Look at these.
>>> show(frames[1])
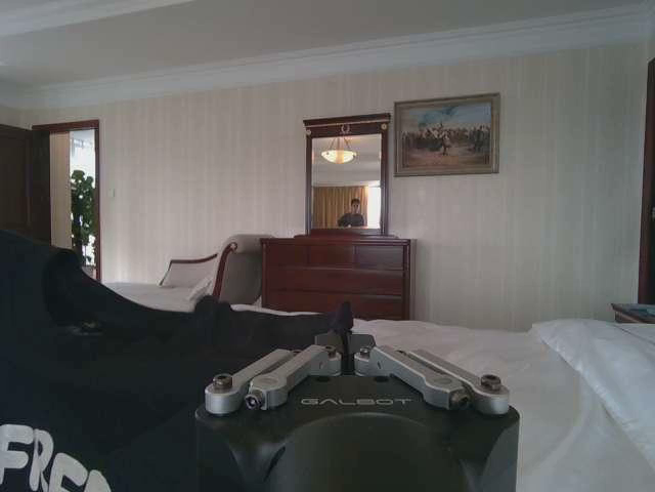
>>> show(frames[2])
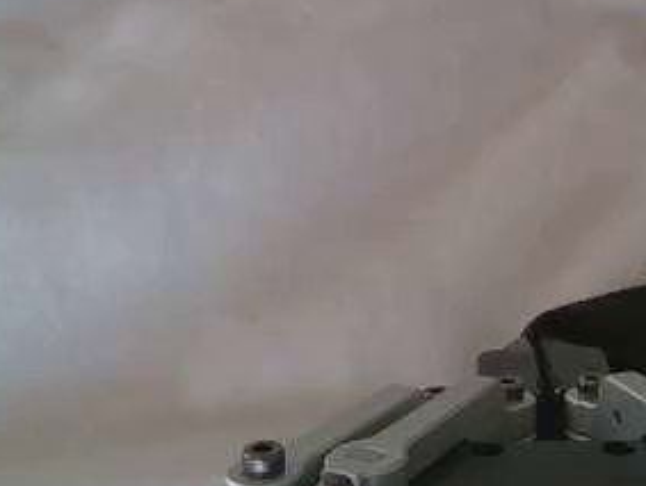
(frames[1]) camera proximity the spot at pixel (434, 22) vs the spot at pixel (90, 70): The spot at pixel (434, 22)
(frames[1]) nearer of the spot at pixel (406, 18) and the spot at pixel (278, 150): The spot at pixel (406, 18)
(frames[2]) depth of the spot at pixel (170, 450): 0.21 meters
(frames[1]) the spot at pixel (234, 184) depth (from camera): 3.75 meters
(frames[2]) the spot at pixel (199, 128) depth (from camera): 0.28 meters
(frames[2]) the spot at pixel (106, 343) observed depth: 0.23 meters
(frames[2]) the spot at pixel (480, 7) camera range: 0.36 meters
